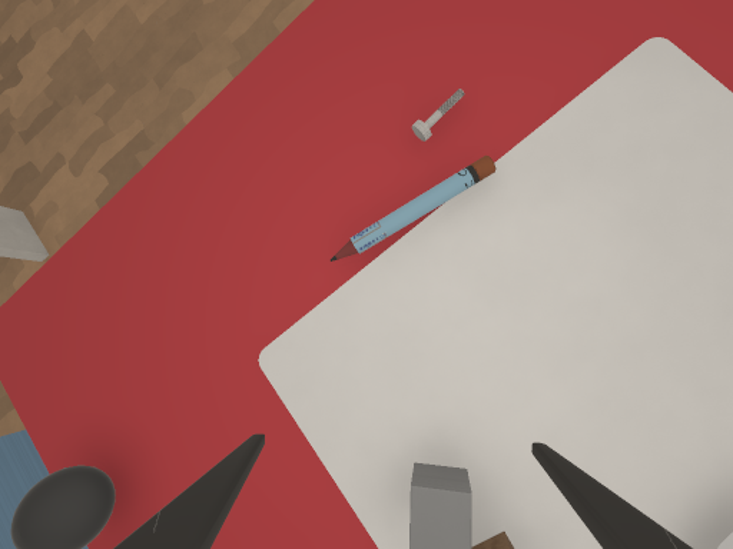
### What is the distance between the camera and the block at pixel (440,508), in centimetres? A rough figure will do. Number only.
20

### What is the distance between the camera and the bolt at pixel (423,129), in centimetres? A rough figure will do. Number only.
25

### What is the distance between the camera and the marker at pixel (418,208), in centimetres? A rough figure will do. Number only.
24

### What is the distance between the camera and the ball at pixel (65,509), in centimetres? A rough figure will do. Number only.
24

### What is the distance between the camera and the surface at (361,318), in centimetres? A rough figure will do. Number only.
26

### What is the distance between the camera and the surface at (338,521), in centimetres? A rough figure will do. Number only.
25

